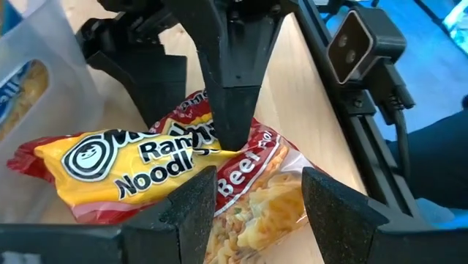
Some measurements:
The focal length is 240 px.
[request] Using the packet at 114,169 as the anchor, which vertical direction in the image is the white rectangular bin at 57,51? Pick up or down.
[A] down [B] up
[reply] [B]
[request] To avoid a collision with the white rectangular bin at 57,51, should the gripper sidestep left or right?
[A] right [B] left
[reply] [A]
[request] Looking at the picture, are the fingertips to the right or to the left of the packet at 114,169?
[A] left [B] right
[reply] [B]
